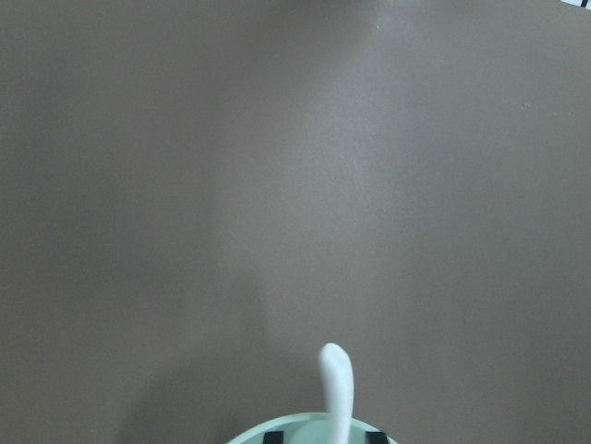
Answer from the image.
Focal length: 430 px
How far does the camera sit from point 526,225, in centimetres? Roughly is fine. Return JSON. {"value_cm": 33}
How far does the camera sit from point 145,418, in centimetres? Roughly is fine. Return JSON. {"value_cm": 23}
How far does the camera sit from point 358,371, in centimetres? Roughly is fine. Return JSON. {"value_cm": 27}
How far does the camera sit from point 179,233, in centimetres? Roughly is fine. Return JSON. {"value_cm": 27}
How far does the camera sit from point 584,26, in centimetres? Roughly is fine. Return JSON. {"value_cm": 42}
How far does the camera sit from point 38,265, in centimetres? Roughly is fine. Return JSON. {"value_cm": 24}
